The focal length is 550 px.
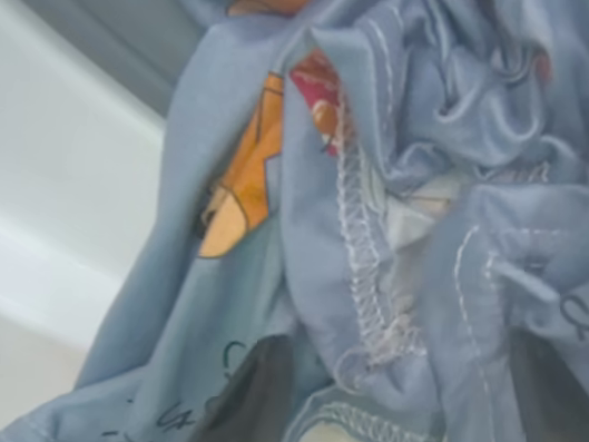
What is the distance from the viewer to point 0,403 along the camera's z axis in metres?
0.215

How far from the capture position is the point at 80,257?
0.158 metres

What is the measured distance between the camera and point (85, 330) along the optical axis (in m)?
0.170

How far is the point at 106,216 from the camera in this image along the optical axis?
14.7 centimetres

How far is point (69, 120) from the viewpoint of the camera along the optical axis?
12.9 cm
